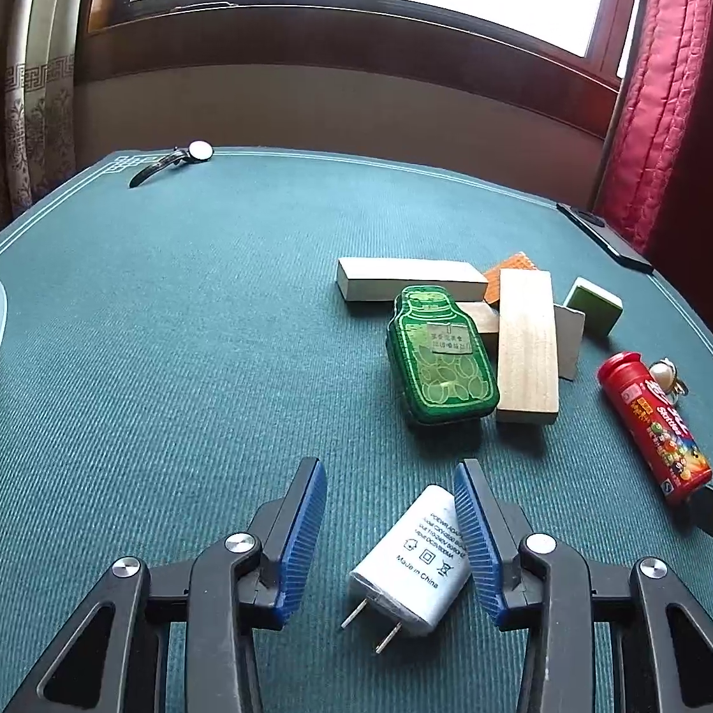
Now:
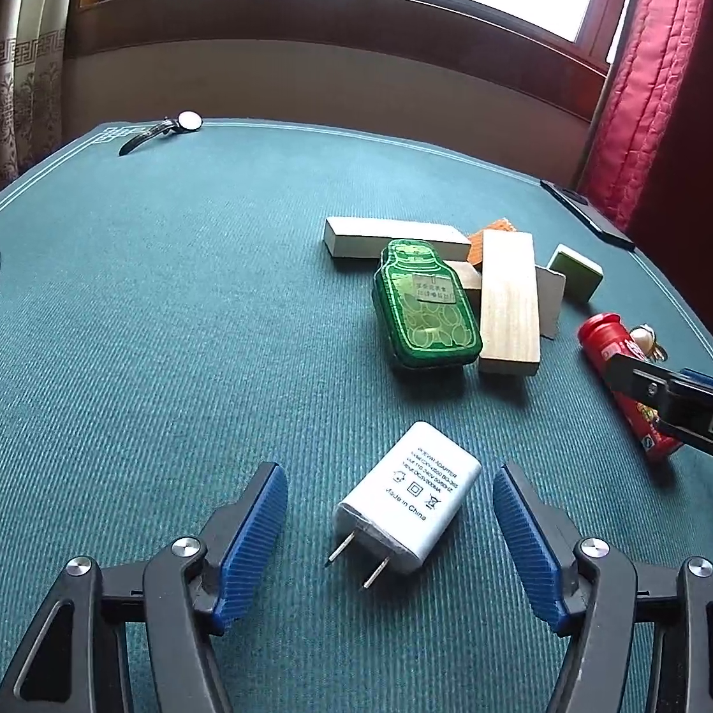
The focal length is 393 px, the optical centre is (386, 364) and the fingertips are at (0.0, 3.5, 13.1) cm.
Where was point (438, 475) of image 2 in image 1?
[451, 541]
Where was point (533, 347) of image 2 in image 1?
[552, 396]
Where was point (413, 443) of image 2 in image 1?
[426, 509]
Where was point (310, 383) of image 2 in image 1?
[323, 441]
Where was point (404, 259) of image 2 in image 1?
[418, 308]
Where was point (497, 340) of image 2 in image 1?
[514, 390]
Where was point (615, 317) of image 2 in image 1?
[635, 356]
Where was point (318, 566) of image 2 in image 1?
[331, 630]
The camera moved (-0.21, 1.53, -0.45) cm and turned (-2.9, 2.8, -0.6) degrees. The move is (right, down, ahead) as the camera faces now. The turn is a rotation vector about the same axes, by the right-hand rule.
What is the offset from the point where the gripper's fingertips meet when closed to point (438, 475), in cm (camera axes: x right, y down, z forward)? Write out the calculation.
In image 1: (451, 541)
Lens distortion: too large to triangulate
Estimated depth ≈ 12.1 cm
Right of the camera = (x - centre x) * depth / focal length = (438 - 386) * 12.1 / 393 = 1.6 cm
Down from the camera = (y - centre y) * depth / focal length = (475 - 364) * 12.1 / 393 = 3.4 cm
From the fingertips = (right, down, depth) - fingertips = (1.6, 3.4, 12.1) - (0.0, 3.5, 13.1) = (1.6, -0.1, -1.0) cm
Between the fingers? yes
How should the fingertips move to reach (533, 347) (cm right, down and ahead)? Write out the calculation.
In image 1: (552, 396)
Lens distortion: too large to triangulate
Estimated depth ≈ 18.0 cm
Right of the camera ≈ 7.1 cm
Down from the camera ≈ -0.8 cm
From the fingertips = (right, down, depth) - fingertips = (7.1, -0.8, 18.0) - (0.0, 3.5, 13.1) = (7.1, -4.3, 4.9) cm
Between the fingers? no
